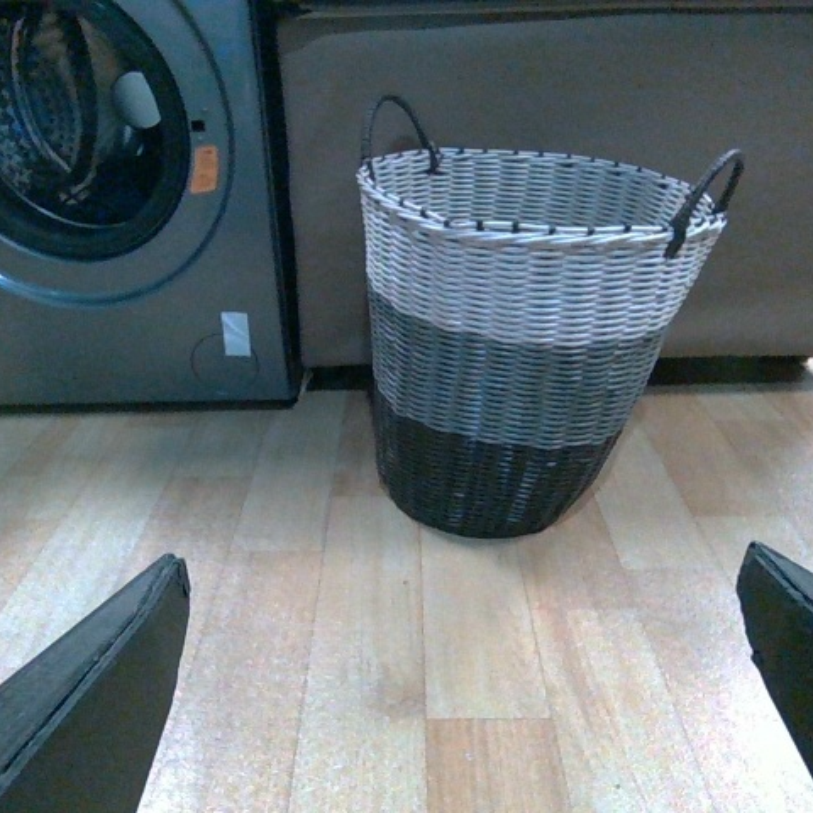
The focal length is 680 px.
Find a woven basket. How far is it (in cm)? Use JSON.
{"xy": [530, 275], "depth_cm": 68.2}
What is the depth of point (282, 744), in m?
0.632
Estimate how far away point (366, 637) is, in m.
0.744
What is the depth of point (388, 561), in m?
0.843
